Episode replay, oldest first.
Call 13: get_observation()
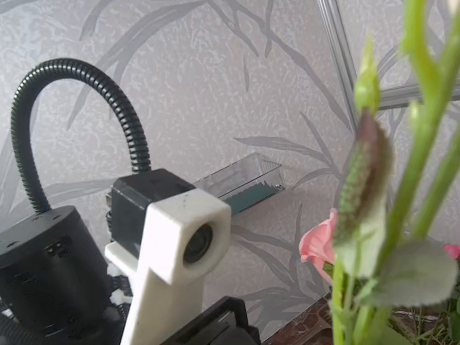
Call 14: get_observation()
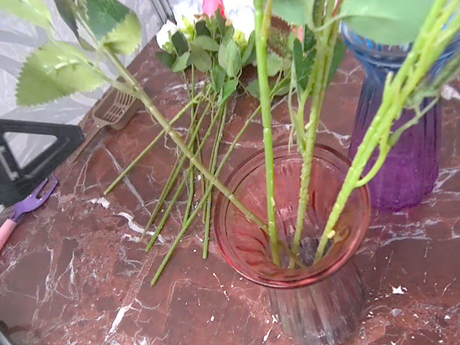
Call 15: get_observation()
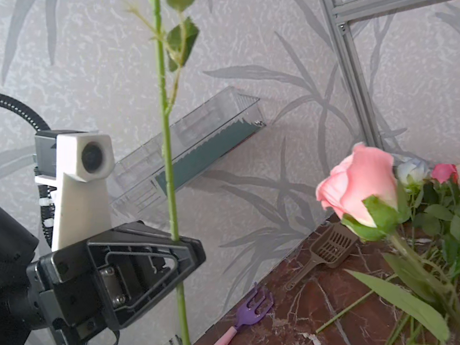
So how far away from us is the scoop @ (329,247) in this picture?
Roughly 735 millimetres.
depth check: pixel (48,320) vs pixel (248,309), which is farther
Pixel (248,309).
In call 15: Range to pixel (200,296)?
Roughly 794 millimetres.
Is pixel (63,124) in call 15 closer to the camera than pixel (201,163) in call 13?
Yep.
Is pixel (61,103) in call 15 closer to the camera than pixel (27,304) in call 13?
Nope.
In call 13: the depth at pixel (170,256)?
Roughly 123 millimetres.
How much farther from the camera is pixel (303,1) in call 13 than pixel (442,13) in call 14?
693 millimetres.
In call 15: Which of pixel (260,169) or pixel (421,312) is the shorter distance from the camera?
Pixel (421,312).
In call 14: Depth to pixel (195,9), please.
Roughly 716 millimetres.
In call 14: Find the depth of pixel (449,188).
Roughly 384 millimetres.
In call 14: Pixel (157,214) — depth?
Roughly 522 millimetres.
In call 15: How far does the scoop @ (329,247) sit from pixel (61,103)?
Roughly 620 millimetres.
